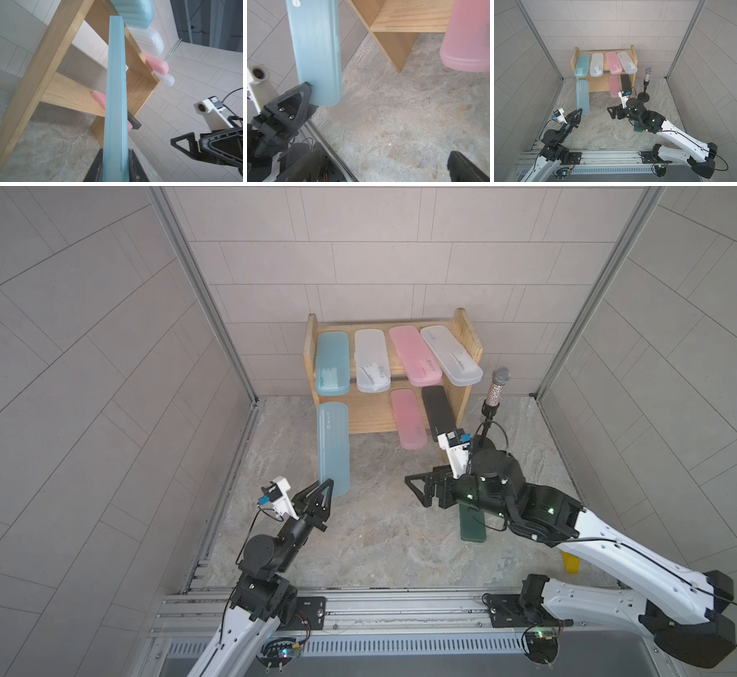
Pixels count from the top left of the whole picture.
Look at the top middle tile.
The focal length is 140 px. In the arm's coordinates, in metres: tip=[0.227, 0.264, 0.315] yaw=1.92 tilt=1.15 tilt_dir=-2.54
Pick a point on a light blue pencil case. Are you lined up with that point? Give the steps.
Light blue pencil case: at (315, 30)
Spot straight below the gripper: (448, 175)
Offset right in the picture ~ -0.110 m
Offset up in the picture ~ 0.170 m
Picture right, in the arm's axes = (cos(yaw), sin(yaw)) = (cos(1.92), sin(1.92)) = (-0.342, 0.940)
Picture up, in the arm's axes = (-sin(yaw), cos(yaw)) = (-0.940, -0.342)
Move = offset right * picture right + offset up * picture up = -0.110 * (-0.342, 0.940) + 0.170 * (-0.940, -0.342) = (-0.122, -0.162) m
Target = tip + move = (0.227, 0.264) + (-0.122, -0.162) = (0.105, 0.102) m
Length of the move = sqrt((-0.122)**2 + (-0.162)**2) = 0.203 m
Lined up (within 0.02 m)? 0.203 >= 0.02, so no
